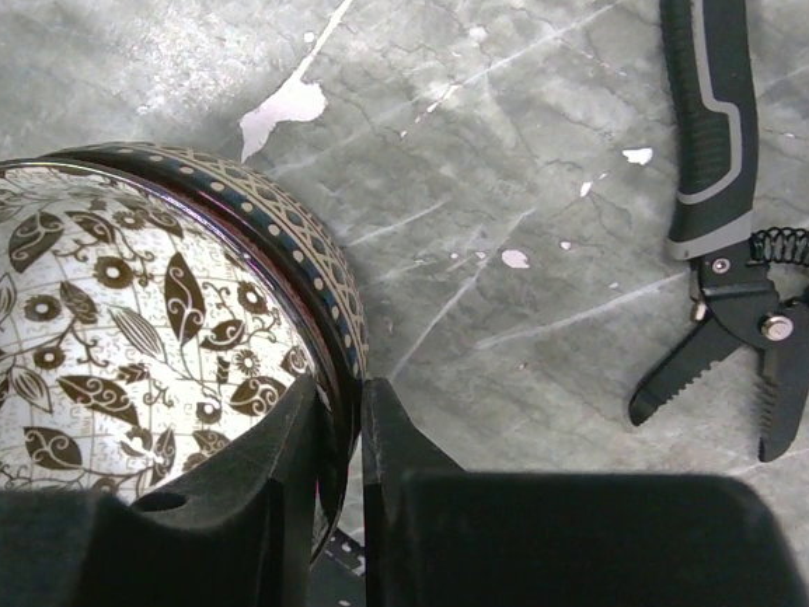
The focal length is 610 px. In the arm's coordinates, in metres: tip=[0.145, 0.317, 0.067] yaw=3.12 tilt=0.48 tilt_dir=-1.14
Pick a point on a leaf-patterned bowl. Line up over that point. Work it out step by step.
Leaf-patterned bowl: pixel (91, 334)
Spot straight below the gripper: (391, 294)
Offset right in the image ≈ -0.077 m
Offset up in the image ≈ 0.002 m
Image right, in the arm's axes = (cos(yaw), sin(yaw)) = (cos(3.12), sin(3.12)) = (-1.000, 0.022)
Image up, in the arm's axes = (-sin(yaw), cos(yaw)) = (-0.022, -1.000)
Move = offset right * image right + offset up * image up = -0.077 * (-1.000, 0.022) + 0.002 * (-0.022, -1.000) = (0.077, -0.004) m
New position = tip + move = (0.145, 0.317) + (0.077, -0.004) = (0.222, 0.313) m
Length of the move = sqrt(0.077^2 + (-0.004)^2) = 0.077 m
Lined up already (within 0.02 m)? 0.077 >= 0.02, so no
